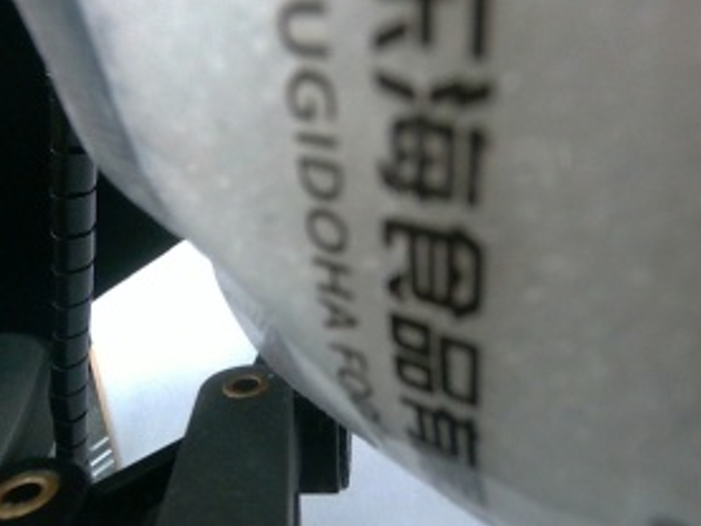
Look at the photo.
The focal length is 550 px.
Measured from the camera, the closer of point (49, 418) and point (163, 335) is point (49, 418).
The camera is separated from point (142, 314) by 35.2 centimeters.
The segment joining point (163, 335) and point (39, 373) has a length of 12.0 centimeters.
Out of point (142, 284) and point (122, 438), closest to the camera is point (122, 438).
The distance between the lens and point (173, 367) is 30.5 centimeters.
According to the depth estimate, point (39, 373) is 20.9 centimeters from the camera.
